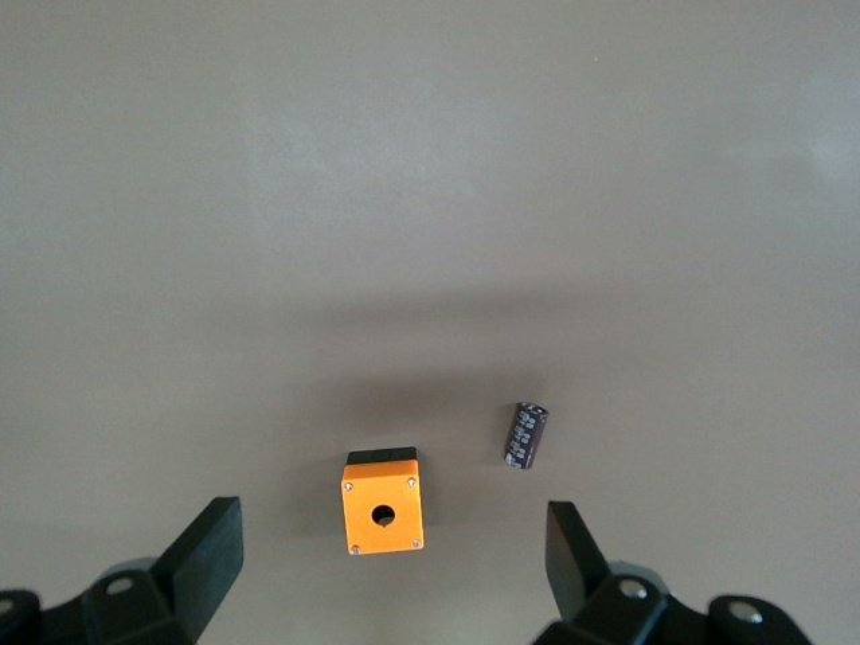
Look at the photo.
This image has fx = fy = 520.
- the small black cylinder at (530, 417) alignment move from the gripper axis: 11.0 centimeters right, then 7.3 centimeters down
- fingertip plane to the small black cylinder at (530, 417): 34.8 centimeters
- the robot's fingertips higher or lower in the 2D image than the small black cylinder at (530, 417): lower
